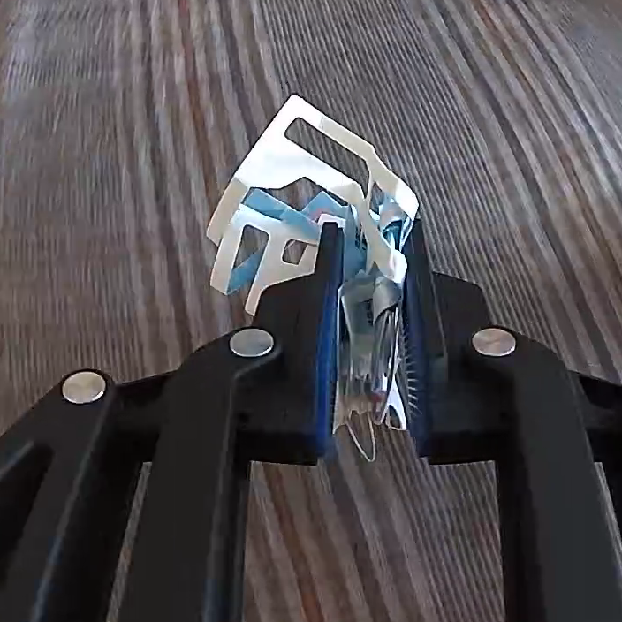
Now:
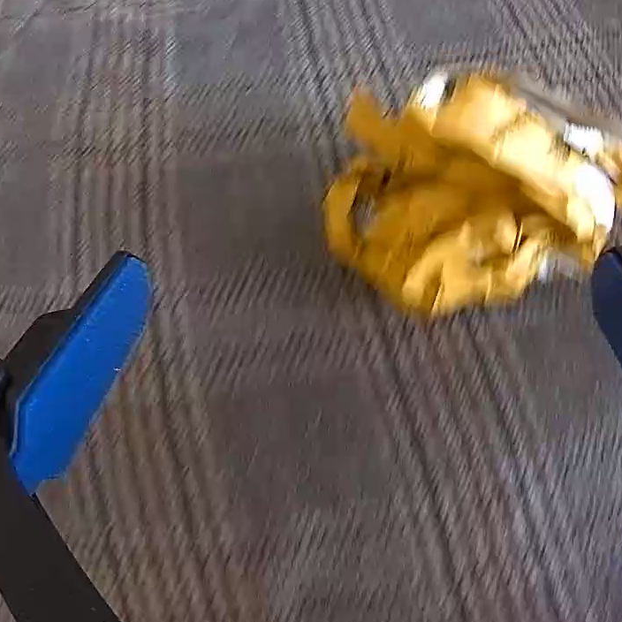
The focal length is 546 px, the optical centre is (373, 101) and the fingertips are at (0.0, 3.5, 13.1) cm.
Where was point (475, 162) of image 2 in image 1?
out of view
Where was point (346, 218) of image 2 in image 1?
out of view
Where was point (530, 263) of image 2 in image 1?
out of view
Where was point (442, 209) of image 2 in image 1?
out of view
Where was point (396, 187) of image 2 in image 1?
out of view
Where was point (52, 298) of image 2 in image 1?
[116, 4]
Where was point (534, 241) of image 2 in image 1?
out of view
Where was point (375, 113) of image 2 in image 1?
out of view
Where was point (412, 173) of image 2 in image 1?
out of view
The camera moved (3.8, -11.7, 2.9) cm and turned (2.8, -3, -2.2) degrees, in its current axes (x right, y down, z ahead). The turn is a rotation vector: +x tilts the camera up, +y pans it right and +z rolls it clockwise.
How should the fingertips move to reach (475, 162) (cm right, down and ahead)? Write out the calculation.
Same point in image 1: out of view, so can't triangulate
Estimated depth ~ 17.0 cm
Right of the camera = (x - centre x) * depth / focal length = (475 - 373) * 17.0 / 546 = 3.2 cm
Down from the camera = (y - centre y) * depth / focal length = (162 - 101) * 17.0 / 546 = 1.9 cm
Offset = (right, down, depth) - fingertips = (3.2, 1.9, 17.0) - (0.0, 3.5, 13.1) = (3.2, -1.6, 3.9) cm
Would the fingertips close on that exact spot? no
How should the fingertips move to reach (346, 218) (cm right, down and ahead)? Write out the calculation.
Same point in image 1: out of view, so can't triangulate
Estimated depth ~ 19.0 cm
Right of the camera = (x - centre x) * depth / focal length = (346 - 373) * 19.0 / 546 = -0.9 cm
Down from the camera = (y - centre y) * depth / focal length = (218 - 101) * 19.0 / 546 = 4.1 cm
Offset = (right, down, depth) - fingertips = (-0.9, 4.1, 19.0) - (0.0, 3.5, 13.1) = (-0.9, 0.6, 5.9) cm
Would the fingertips close on that exact spot? no
